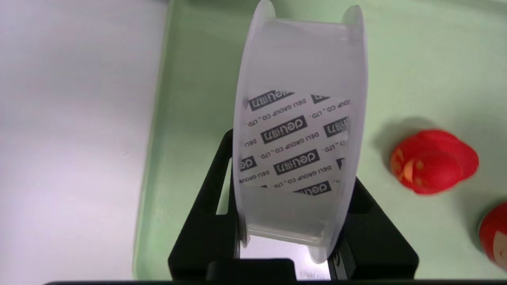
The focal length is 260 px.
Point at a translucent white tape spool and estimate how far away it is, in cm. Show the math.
Location: (296, 138)
Edge pixels: (234, 123), (360, 142)
Size in the image = sqrt((360 - 234)**2 + (142 - 123)**2) = 127 px
True size ~ 5.5 cm
Depth = focal length * true size / size in the image = 260 * 5.5 / 127 = 11.3 cm
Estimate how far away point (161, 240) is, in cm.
20.3
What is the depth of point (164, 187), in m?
0.196
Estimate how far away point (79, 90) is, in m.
0.187
